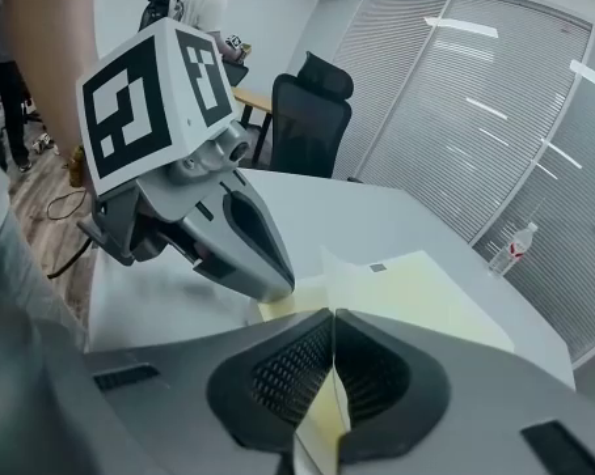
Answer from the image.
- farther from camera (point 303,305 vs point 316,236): point 316,236
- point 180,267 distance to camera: 233 mm
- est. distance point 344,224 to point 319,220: 61 mm
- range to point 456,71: 765 mm
